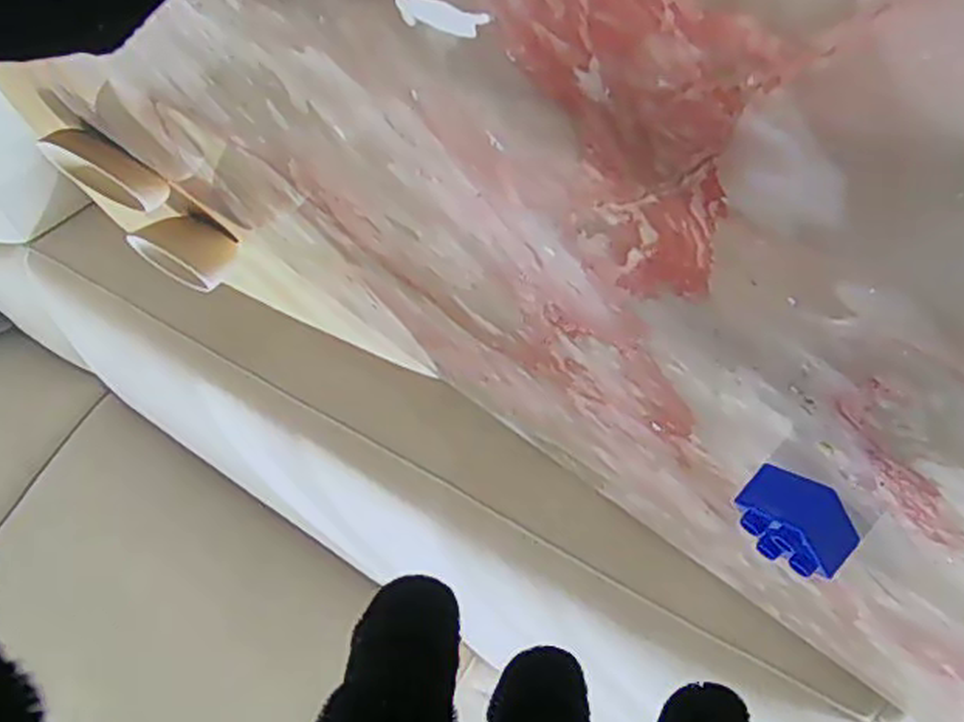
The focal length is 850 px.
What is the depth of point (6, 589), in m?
0.585
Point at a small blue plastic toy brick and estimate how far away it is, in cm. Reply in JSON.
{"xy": [789, 507], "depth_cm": 28.7}
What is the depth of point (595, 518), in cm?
50.8
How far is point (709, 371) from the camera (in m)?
0.274
